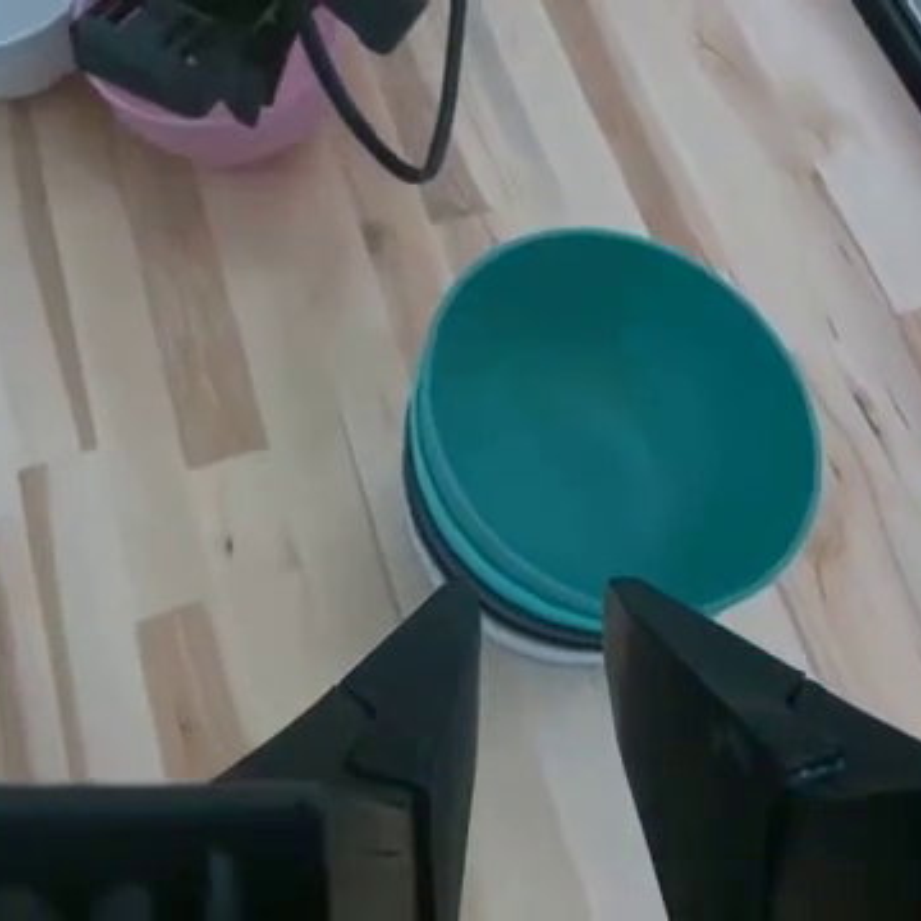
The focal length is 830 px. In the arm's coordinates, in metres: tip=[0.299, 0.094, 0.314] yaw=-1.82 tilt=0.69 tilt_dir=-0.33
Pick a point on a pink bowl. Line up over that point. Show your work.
Pink bowl: at (211, 139)
Spot straight below the gripper: (439, 709)
Offset right in the image ≈ -0.137 m
Offset up in the image ≈ 0.313 m
Image right, in the arm's axes = (cos(yaw), sin(yaw)) = (cos(-1.82), sin(-1.82)) = (-0.247, -0.969)
Image up, in the arm's axes = (-sin(yaw), cos(yaw)) = (0.969, -0.247)
Move = offset right * image right + offset up * image up = -0.137 * (-0.247, -0.969) + 0.313 * (0.969, -0.247) = (0.337, 0.055) m
Goal = tip + move = (0.299, 0.094) + (0.337, 0.055) = (0.636, 0.149) m
Distance to move = sqrt(0.337^2 + 0.055^2) = 0.341 m
Lined up before moving (within 0.02 m)? 0.341 >= 0.02, so no
